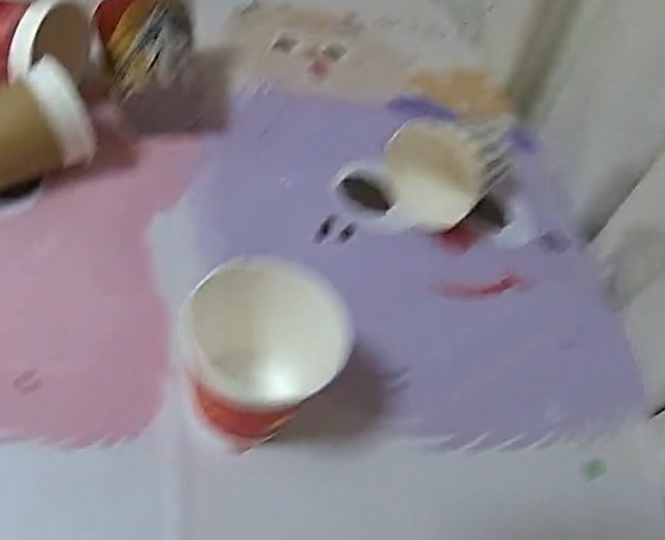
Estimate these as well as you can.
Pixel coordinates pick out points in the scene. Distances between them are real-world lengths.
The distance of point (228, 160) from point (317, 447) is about 0.223m.
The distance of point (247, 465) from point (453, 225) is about 0.230m.
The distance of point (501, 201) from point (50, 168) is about 0.353m.
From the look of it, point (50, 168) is 0.384m from the camera.
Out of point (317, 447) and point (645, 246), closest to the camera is point (317, 447).
